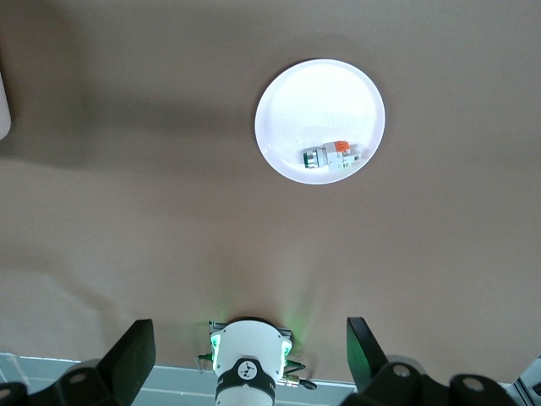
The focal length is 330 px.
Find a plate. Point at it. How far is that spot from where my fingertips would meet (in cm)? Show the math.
Where the fingertips would meet: at (250, 323), depth ≈ 16.4 cm
Plate: at (322, 101), depth ≈ 46.4 cm
Forward = object depth − fingertip depth = 46.4 − 16.4 = 30.0 cm
Right of the fingertips ≈ 8.2 cm
Down from the fingertips ≈ -20.5 cm
Distance = √(forward² + right² + down²) = √(30.0² + 8.2² + (-20.5)²) = 37.2 cm
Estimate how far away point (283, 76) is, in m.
0.44
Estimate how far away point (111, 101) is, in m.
0.48
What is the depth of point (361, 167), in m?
0.50
